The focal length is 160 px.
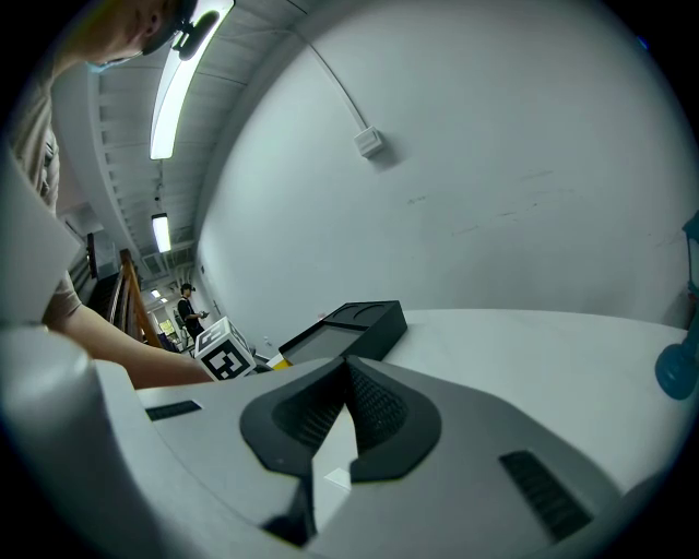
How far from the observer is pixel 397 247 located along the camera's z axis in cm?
62.1

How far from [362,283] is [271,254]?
710 mm

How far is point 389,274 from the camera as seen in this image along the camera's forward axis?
67.6 centimetres

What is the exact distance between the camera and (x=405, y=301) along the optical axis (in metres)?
0.675

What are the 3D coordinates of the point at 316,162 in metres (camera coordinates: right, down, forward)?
(-0.164, -0.538, 0.673)

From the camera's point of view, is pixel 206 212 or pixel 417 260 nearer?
pixel 417 260

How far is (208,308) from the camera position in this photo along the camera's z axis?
327.4 cm

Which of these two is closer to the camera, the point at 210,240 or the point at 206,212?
the point at 206,212

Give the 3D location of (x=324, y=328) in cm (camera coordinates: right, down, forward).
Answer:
(-7.3, 14.1, 44.3)

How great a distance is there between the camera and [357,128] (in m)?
0.525

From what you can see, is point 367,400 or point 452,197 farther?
point 452,197

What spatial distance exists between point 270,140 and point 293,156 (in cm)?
27.2

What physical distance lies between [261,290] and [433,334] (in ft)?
4.585

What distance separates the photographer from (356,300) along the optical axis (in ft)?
2.672

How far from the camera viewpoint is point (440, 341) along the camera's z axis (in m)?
0.297

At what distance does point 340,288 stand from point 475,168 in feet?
2.462

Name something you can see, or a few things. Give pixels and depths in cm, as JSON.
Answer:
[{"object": "box", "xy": [354, 326], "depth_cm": 36.1}]

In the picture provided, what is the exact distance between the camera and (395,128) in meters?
0.461
